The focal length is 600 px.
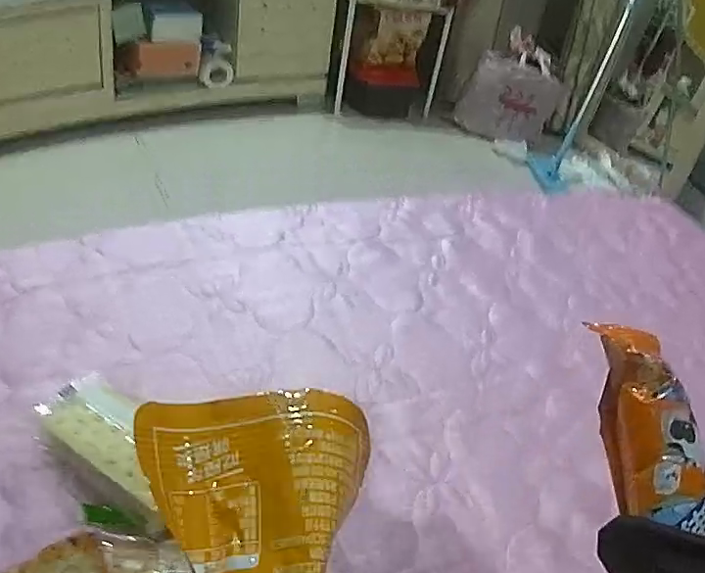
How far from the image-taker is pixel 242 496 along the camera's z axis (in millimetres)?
107

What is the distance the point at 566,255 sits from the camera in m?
0.444

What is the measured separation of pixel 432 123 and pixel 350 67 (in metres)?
0.299

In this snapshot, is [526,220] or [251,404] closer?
[251,404]

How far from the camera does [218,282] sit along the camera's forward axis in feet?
1.120

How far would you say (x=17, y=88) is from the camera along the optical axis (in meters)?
1.198

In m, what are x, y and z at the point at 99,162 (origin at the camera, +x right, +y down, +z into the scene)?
(-0.551, -0.304, 1.257)

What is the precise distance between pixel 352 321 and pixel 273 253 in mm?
73

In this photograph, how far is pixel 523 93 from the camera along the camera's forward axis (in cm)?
162.0

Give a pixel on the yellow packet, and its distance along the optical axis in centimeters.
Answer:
(257,501), 10.7 centimeters

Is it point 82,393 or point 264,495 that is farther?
point 82,393

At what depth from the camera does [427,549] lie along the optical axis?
0.236 m

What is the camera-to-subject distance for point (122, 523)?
0.667 ft

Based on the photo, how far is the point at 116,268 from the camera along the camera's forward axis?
33.7cm

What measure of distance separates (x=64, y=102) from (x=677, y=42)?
2254mm

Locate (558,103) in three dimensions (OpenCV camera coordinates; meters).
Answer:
(0.622, -0.570, 1.677)

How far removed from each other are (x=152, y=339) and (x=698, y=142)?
1.742 metres

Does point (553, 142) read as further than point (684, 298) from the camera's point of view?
Yes
